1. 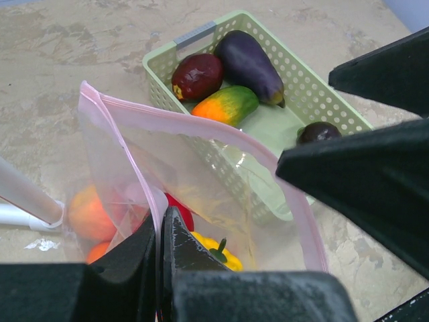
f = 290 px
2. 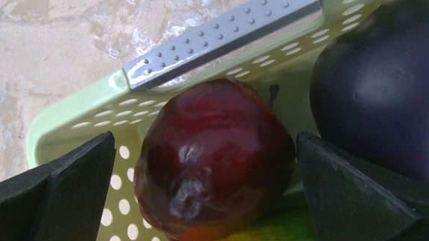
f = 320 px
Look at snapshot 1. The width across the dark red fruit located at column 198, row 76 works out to 7.9 cm.
